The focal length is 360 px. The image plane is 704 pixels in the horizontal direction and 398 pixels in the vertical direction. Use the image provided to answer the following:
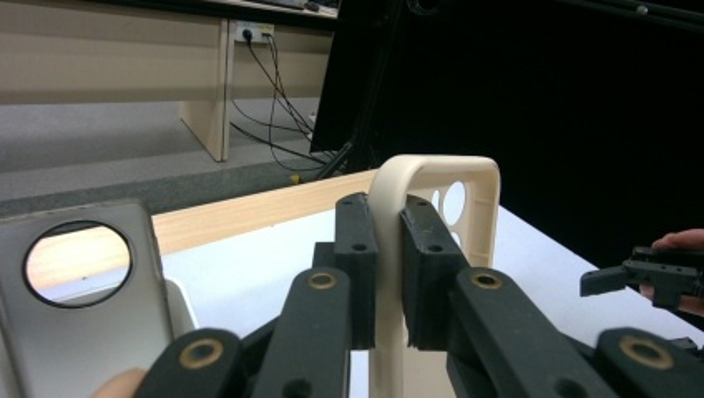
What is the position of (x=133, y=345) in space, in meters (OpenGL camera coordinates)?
(-0.141, -0.095, -0.231)

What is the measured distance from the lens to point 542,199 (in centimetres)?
110.3

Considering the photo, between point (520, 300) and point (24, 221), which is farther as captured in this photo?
point (24, 221)

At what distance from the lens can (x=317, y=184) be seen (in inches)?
23.91

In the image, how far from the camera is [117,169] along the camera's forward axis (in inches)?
60.87

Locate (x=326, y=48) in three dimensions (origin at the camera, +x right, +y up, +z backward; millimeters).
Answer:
(-124, 735, -1758)

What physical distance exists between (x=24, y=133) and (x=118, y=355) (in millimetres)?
1955

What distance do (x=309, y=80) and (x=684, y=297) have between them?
172.0 cm

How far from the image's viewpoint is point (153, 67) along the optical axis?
54.56 inches

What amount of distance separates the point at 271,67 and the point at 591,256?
1439 mm

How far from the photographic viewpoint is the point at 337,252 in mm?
78

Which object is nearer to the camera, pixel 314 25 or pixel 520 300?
pixel 520 300

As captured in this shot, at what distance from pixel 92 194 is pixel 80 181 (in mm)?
105

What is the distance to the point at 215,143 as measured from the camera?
1762 millimetres

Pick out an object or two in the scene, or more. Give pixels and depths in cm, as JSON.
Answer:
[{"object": "grey case", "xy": [78, 317], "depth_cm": 21.2}]

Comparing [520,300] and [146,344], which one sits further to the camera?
[146,344]

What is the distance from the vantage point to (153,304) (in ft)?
0.770

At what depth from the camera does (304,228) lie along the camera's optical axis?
0.475 m
